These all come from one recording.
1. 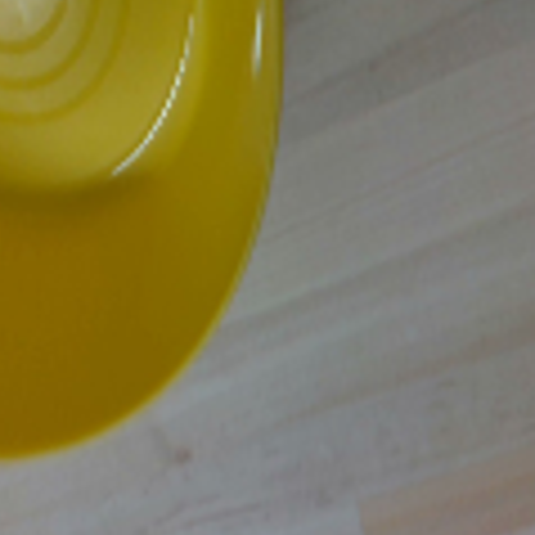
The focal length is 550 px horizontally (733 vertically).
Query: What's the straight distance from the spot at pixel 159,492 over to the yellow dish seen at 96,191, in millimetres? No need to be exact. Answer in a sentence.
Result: The distance of the spot at pixel 159,492 from the yellow dish seen at 96,191 is about 92 mm.
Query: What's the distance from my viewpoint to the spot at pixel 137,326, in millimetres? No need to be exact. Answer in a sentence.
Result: Looking through the camera, the spot at pixel 137,326 is about 118 mm away.
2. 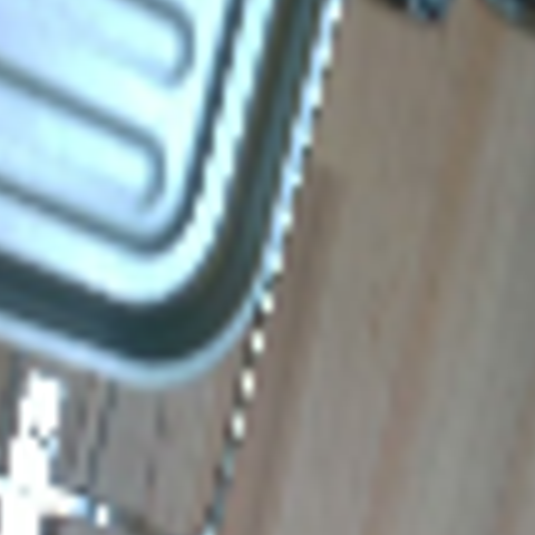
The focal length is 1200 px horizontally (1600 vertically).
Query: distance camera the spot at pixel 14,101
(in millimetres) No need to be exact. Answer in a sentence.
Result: Relative to the camera, the spot at pixel 14,101 sits at a depth of 256 mm.
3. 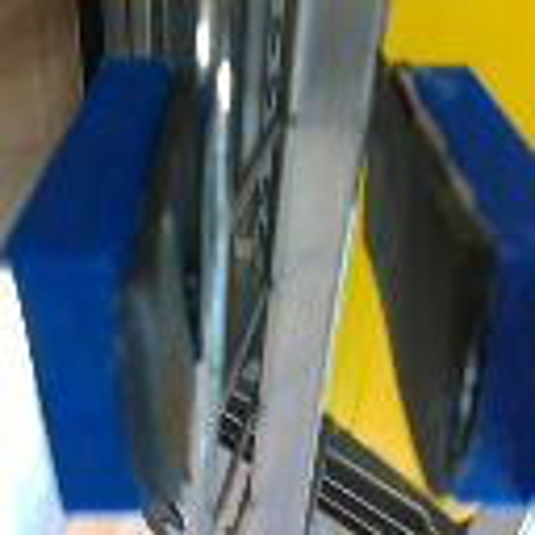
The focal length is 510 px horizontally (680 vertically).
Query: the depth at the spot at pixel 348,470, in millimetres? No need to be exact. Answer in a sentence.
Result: Seen from the camera, the spot at pixel 348,470 lies at a depth of 273 mm.
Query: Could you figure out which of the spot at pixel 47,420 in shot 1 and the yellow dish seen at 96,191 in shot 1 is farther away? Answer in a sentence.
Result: When the spot at pixel 47,420 in shot 1 and the yellow dish seen at 96,191 in shot 1 are compared by camera distance, the farther is the yellow dish seen at 96,191 in shot 1.
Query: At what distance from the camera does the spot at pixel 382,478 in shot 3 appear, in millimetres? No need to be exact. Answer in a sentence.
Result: By my estimate, the spot at pixel 382,478 in shot 3 is 268 mm from the camera.
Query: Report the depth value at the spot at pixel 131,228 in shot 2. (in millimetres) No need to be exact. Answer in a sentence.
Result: The scene depth at the spot at pixel 131,228 in shot 2 is 270 mm.
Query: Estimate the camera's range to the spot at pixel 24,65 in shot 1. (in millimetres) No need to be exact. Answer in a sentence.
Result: From the lens, the spot at pixel 24,65 in shot 1 is about 132 mm away.
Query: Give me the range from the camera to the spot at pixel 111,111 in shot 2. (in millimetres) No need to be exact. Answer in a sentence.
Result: By my estimate, the spot at pixel 111,111 in shot 2 is 264 mm from the camera.
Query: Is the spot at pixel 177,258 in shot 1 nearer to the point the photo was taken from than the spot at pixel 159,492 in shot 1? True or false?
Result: true
